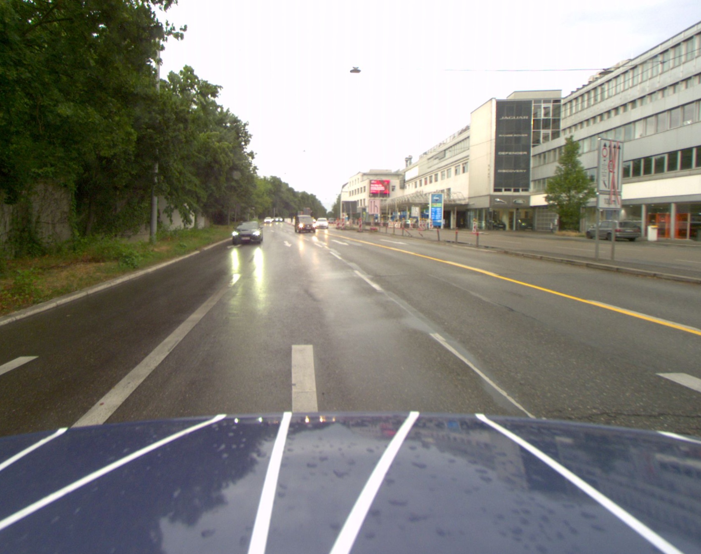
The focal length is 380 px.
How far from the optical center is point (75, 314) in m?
6.77

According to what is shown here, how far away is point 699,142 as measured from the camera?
31.5 meters

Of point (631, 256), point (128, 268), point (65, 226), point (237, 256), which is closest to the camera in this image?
point (128, 268)

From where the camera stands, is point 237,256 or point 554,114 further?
point 554,114

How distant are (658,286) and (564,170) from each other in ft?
121

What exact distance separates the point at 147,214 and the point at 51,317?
43.7ft

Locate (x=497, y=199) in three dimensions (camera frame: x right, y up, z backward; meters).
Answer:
(20.40, 11.44, -57.07)

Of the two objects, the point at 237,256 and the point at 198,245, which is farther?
the point at 198,245

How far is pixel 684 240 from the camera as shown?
3444 centimetres

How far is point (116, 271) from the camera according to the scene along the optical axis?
10.3m

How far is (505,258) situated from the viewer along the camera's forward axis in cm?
1528

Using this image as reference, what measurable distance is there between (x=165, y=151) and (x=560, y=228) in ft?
165

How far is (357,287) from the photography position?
9017 mm

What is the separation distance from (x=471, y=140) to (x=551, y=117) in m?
11.1

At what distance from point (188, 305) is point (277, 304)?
6.23 feet

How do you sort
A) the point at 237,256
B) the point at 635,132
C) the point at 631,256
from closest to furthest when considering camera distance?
1. the point at 237,256
2. the point at 631,256
3. the point at 635,132

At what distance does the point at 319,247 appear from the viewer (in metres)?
19.9

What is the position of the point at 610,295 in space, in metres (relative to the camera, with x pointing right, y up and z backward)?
(5.05, -0.28, -8.61)

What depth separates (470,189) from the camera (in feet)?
210

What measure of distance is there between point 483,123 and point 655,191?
28.3 m

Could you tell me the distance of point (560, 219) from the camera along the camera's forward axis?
51682mm

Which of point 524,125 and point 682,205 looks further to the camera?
point 524,125

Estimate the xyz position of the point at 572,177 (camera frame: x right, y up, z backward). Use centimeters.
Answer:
(2170, 1030, -4088)
